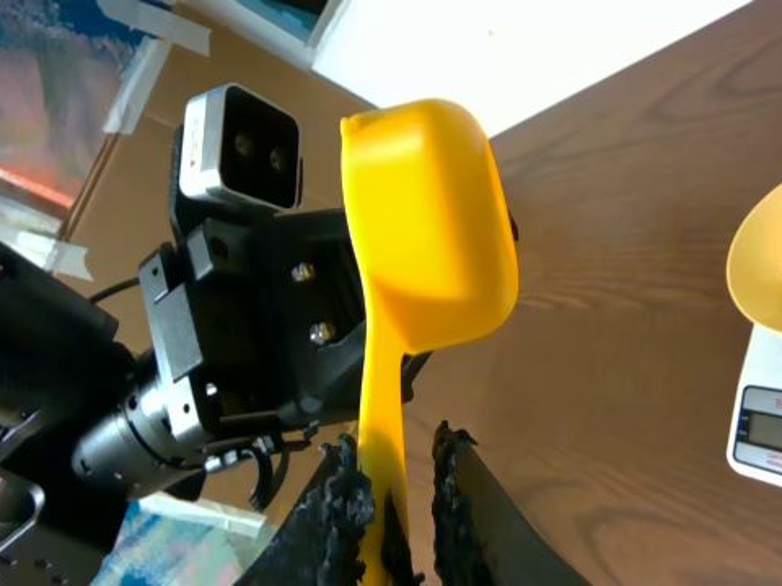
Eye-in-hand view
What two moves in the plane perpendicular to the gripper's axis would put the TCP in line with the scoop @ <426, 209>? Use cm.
right: 0.9 centimetres, up: 4.3 centimetres
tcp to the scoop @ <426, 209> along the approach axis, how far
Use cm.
2.8 centimetres
